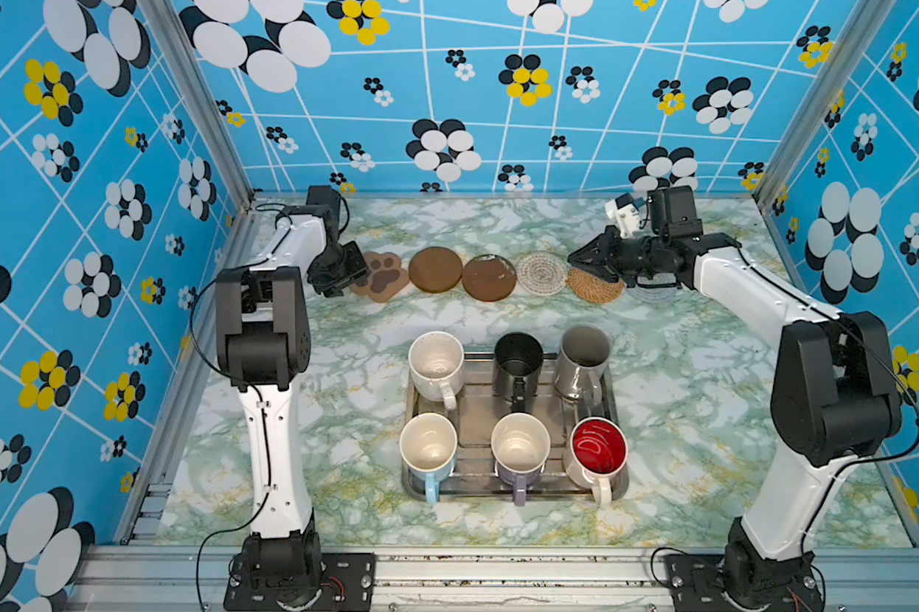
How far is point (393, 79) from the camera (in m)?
1.052
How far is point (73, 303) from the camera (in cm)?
75.4
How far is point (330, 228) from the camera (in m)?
0.829
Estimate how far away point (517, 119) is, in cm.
112.3
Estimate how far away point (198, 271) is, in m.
1.116
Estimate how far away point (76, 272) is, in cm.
75.6
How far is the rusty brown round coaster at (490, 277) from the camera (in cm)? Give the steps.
Real size ≈ 11.0 cm
Endpoints: (462, 277), (517, 277)
Apparent size = 517 − 462 = 55 px
Focal length ≈ 540 px
Distance = focal length × real size ÷ apparent size = 540 × 11.0 ÷ 55 = 108.0 cm
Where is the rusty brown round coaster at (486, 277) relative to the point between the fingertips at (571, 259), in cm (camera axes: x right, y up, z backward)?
-14.0, -4.0, -15.7
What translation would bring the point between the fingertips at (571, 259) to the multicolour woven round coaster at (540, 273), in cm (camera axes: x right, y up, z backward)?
-3.3, -3.2, -15.6
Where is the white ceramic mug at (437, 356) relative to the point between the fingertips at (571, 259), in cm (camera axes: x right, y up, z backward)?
-22.9, -16.7, -1.1
